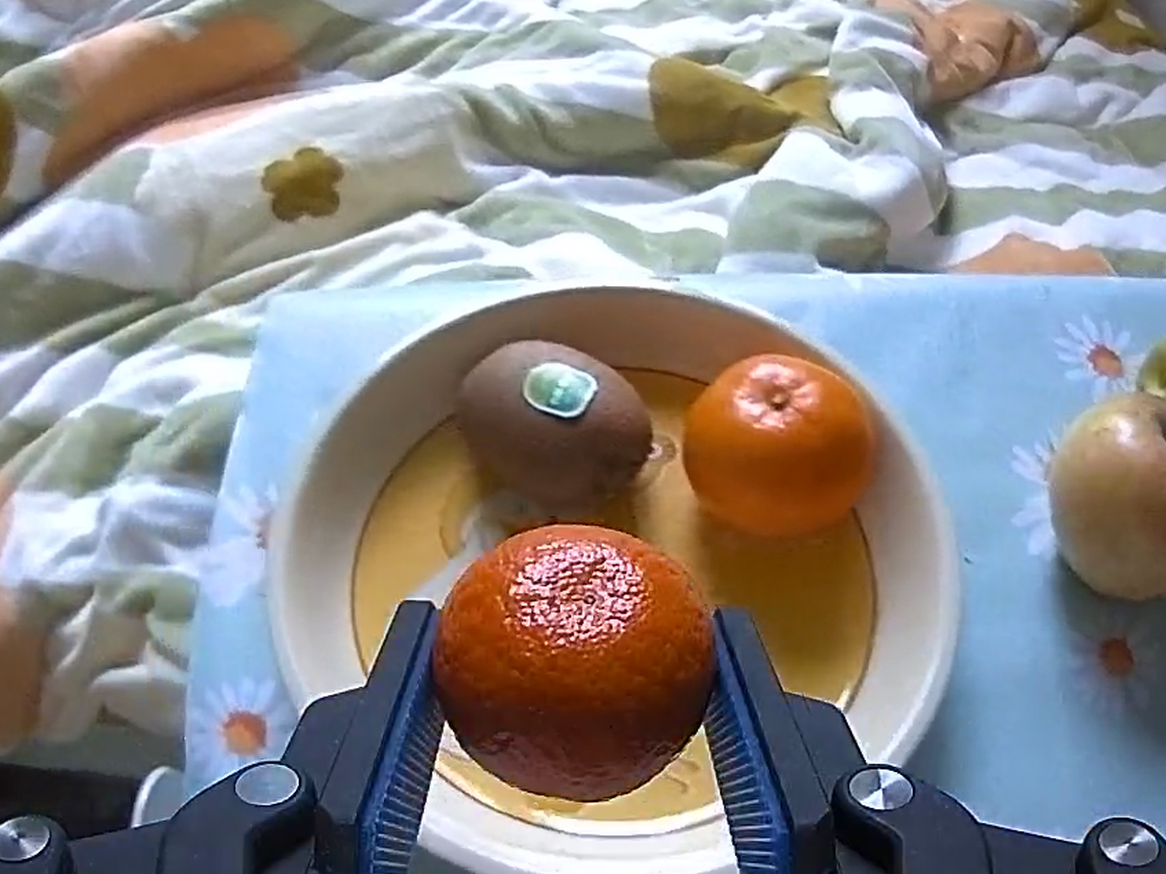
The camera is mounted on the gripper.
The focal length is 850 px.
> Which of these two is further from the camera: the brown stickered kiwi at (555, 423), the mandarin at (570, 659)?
brown stickered kiwi
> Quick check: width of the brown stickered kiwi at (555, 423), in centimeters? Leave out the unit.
6.2
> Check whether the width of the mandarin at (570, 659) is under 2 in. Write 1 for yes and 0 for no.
1
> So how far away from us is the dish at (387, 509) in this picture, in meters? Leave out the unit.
0.270
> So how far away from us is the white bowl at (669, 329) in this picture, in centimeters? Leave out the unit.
29.6
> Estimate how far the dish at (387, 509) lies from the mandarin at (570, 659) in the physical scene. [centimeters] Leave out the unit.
18.3
